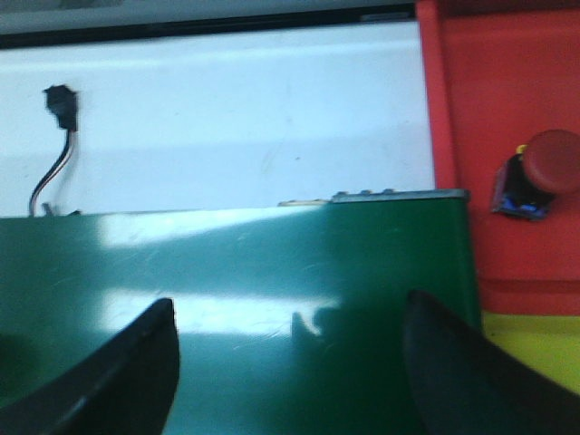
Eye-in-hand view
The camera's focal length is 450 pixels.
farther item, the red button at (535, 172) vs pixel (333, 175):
pixel (333, 175)
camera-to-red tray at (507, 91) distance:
13.5 inches
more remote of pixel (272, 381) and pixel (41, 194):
pixel (41, 194)
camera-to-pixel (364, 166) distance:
13.4 inches
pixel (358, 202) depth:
10.4 inches
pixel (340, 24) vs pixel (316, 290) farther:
pixel (340, 24)
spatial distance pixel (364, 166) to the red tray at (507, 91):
4.8 inches
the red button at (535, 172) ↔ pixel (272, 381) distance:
7.3 inches
